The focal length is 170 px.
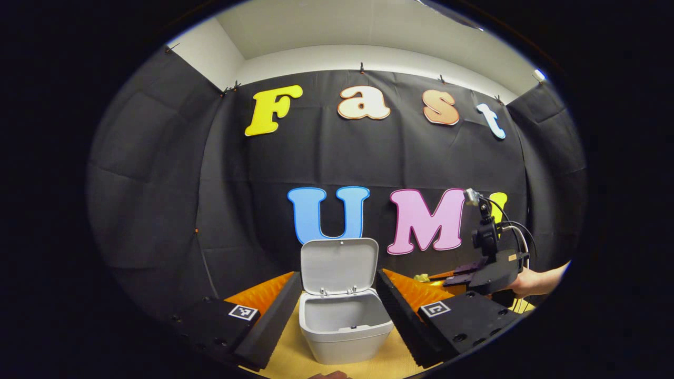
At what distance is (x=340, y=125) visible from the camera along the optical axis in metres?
0.690

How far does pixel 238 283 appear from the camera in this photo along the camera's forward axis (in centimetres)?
63.9

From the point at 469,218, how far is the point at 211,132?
4.594ft

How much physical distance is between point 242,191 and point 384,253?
2.369ft

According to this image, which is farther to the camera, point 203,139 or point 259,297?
point 203,139

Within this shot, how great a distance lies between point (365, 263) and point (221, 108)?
1152mm

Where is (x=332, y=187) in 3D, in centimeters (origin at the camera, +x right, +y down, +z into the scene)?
(-1.5, -2.9, 67.8)

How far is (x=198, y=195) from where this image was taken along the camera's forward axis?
2.067ft

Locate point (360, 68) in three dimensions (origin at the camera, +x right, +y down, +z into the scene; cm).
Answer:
(13.7, -81.5, 69.7)

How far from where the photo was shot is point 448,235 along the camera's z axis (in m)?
0.604

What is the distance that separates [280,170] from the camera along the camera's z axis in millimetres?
702

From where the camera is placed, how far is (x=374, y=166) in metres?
0.667

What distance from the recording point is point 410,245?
63.6 cm

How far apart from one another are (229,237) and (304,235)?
39.0cm

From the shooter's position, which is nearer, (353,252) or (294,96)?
(353,252)

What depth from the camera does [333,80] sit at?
710mm

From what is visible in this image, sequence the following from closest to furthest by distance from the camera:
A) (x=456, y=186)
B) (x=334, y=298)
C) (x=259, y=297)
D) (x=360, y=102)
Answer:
(x=259, y=297) < (x=334, y=298) < (x=456, y=186) < (x=360, y=102)
